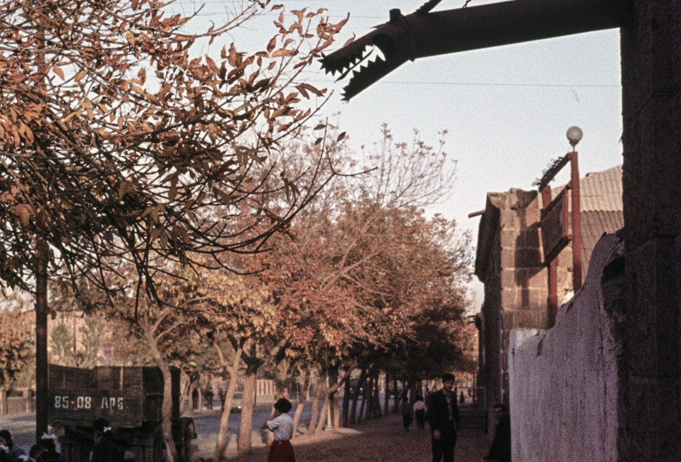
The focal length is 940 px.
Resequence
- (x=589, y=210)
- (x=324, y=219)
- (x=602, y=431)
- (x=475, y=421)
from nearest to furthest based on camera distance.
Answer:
(x=602, y=431)
(x=589, y=210)
(x=324, y=219)
(x=475, y=421)

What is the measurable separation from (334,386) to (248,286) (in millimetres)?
18377

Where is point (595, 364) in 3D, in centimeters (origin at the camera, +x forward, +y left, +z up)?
(507, -137, -72)

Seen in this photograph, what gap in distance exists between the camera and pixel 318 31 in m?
6.52

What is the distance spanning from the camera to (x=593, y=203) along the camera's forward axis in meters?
23.2

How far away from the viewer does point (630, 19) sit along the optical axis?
13.2ft

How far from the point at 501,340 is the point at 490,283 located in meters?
9.27

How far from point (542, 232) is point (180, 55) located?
14.1m

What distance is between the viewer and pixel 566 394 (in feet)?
21.6

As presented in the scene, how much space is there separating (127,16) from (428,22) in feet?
14.2

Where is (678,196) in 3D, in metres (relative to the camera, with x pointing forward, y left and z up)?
(3.50, -1.26, 0.13)

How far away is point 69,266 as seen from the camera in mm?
6849

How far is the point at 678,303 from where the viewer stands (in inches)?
136

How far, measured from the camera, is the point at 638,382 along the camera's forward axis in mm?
3811

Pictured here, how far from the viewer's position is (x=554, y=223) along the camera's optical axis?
18.0 metres

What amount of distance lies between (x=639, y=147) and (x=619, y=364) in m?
0.98

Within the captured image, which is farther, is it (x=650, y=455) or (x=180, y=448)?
(x=180, y=448)

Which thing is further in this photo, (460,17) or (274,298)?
(274,298)

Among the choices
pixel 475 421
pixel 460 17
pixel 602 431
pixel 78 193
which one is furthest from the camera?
pixel 475 421

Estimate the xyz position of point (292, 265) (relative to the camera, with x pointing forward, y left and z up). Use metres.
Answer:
(24.95, 1.27, -0.92)

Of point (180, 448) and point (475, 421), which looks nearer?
point (180, 448)

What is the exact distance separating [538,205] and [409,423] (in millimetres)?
26177

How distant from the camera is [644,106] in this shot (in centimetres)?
380
